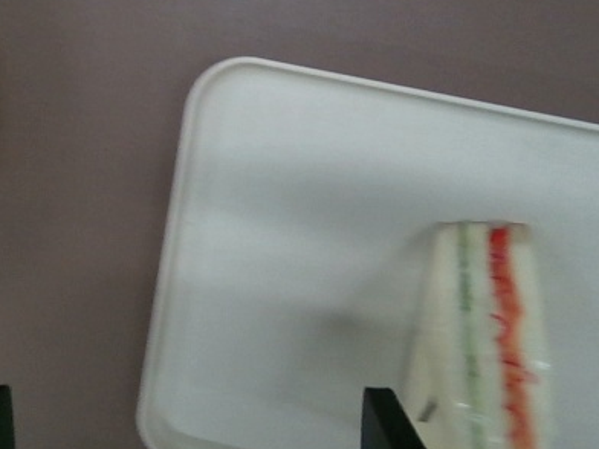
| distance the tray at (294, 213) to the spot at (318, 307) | 61 mm |
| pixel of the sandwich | (486, 352) |
